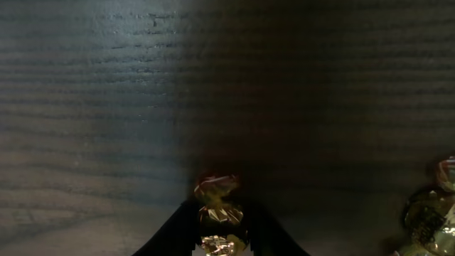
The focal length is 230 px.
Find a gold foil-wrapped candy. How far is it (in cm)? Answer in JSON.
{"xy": [444, 170], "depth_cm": 8.2}
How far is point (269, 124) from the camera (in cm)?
8.1
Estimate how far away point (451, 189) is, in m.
0.08
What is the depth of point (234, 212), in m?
0.08
